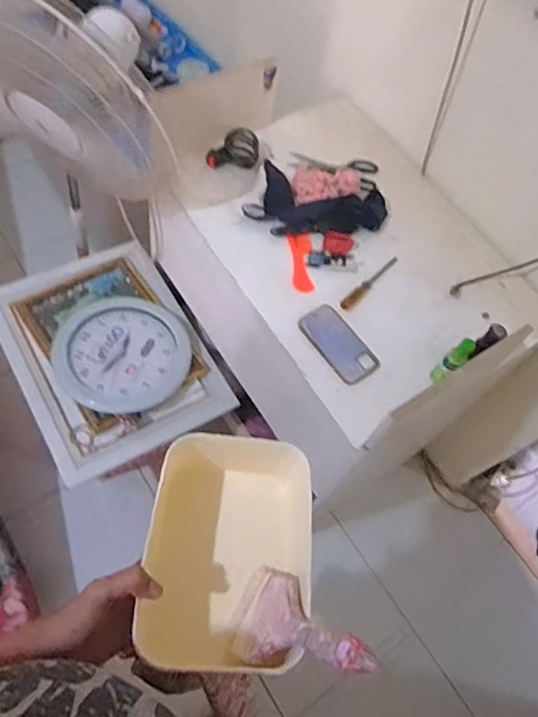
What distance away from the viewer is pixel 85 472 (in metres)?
1.126

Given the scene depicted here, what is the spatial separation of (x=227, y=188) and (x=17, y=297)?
0.574m

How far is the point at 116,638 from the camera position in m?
0.464

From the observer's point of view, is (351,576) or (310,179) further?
(351,576)

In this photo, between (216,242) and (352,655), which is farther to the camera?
(216,242)

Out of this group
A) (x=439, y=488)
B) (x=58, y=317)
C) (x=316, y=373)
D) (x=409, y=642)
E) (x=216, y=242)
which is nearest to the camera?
(x=316, y=373)

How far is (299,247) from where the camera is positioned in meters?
1.042

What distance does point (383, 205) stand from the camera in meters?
1.120

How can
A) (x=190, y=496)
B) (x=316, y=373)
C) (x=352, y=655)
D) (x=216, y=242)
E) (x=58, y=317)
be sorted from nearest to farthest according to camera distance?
(x=352, y=655), (x=190, y=496), (x=316, y=373), (x=216, y=242), (x=58, y=317)

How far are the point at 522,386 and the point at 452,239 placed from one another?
401 millimetres

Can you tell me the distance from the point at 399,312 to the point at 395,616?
2.867 ft

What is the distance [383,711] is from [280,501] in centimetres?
115.2

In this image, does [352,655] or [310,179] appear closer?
[352,655]

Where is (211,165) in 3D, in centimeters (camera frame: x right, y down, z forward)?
(-11.7, -39.4, 110.9)

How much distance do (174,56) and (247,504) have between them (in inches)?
66.67

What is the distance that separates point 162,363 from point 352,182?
0.562 metres

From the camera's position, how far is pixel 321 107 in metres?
1.342

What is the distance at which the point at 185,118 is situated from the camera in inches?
43.53

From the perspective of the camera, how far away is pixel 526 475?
1.703 metres

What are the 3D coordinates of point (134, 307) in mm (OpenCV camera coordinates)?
(-317, -121, 1280)

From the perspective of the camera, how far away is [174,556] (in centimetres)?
53.1

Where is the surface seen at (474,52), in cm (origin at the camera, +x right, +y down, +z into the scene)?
(37.8, -56.3, 99.6)

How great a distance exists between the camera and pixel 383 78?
1263mm
